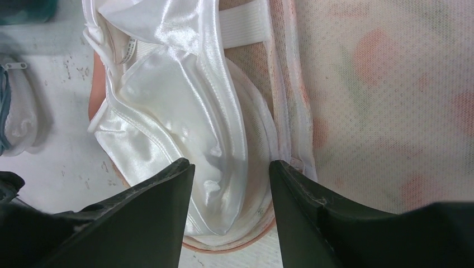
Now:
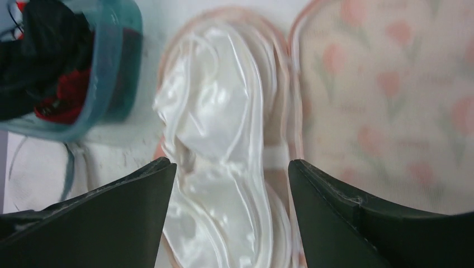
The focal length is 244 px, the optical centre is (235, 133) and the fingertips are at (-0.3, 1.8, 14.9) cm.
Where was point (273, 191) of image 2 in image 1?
[248, 81]
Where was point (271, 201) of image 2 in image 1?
[246, 96]
